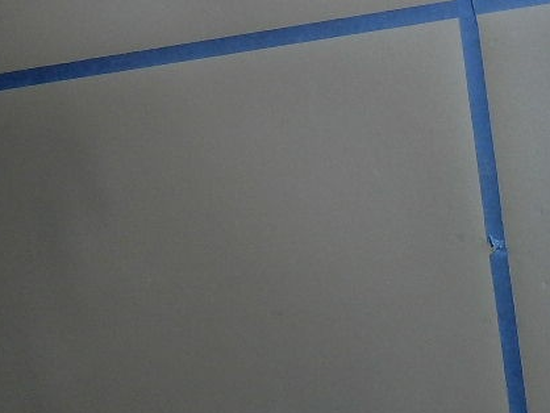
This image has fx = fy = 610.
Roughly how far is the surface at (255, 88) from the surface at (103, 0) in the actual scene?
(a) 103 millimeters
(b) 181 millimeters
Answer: (a) 103 millimeters
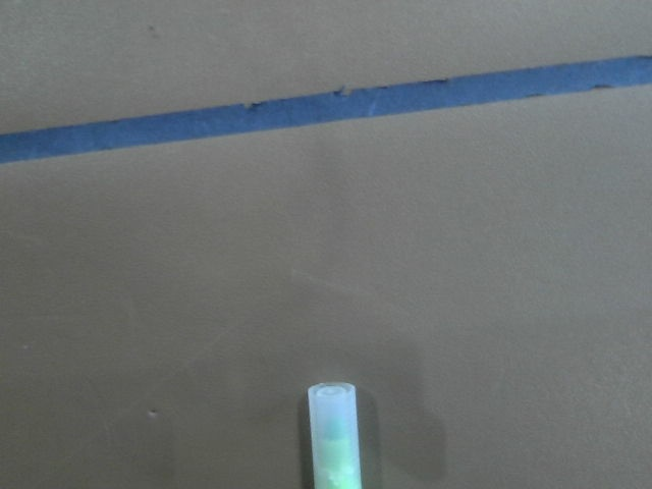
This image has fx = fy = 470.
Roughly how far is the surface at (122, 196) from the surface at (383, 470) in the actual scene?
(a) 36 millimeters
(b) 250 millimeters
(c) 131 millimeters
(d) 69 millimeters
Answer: (c) 131 millimeters
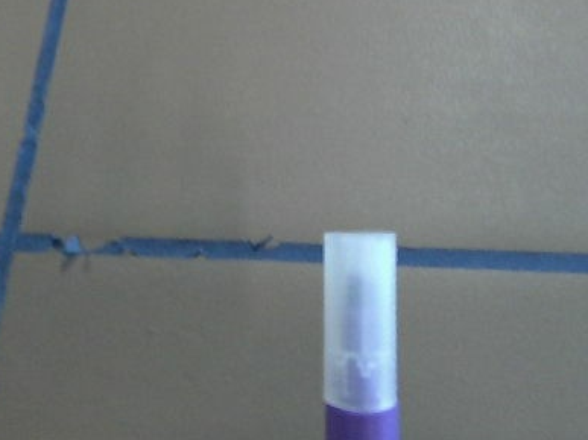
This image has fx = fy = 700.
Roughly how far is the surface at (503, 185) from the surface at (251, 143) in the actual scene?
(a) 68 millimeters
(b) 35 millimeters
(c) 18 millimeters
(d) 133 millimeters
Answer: (d) 133 millimeters
